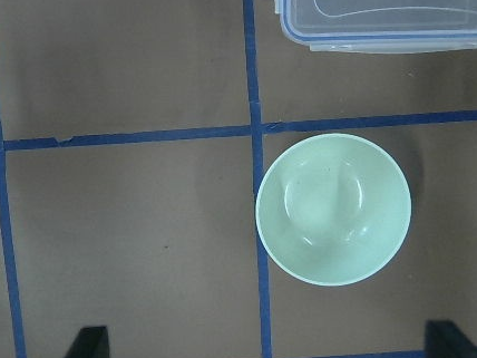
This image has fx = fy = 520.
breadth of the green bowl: 13.2 cm
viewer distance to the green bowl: 49.4 cm
